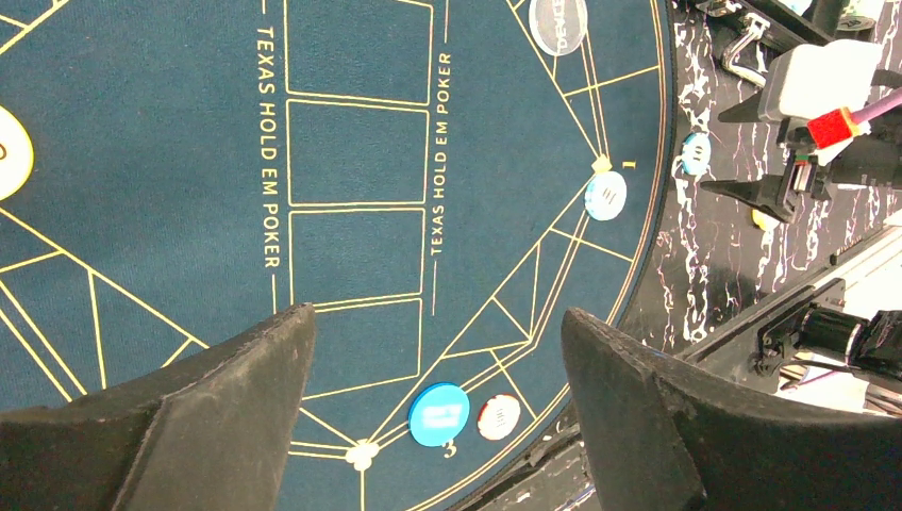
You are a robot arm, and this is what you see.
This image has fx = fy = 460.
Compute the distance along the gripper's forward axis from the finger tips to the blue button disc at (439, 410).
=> Looks like 5.3 centimeters.
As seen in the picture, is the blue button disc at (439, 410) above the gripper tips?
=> No.
